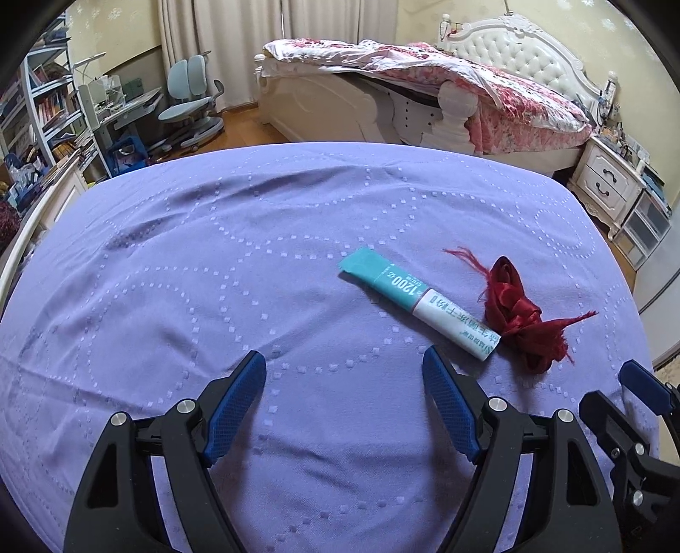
At what distance from the camera does the purple bedspread seen at (213, 255) appear?
=> 156 mm
At what distance from the camera does the point at (396, 461) appear?
=> 90 mm
At what distance from the camera does the point at (432, 439) appear?
=> 95 mm
At what distance from the camera does the knotted red satin ribbon seen at (521, 317) appear?
=> 111 mm
At what distance from the camera does the point at (368, 159) appear?
=> 218 mm
At what distance from the camera does the point at (315, 123) appear?
=> 1072 mm
